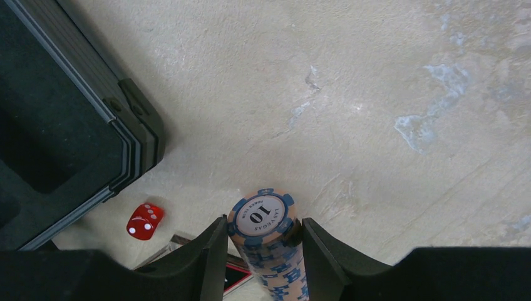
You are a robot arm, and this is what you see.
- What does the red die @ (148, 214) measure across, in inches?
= 0.7
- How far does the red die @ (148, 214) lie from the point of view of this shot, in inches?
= 7.0
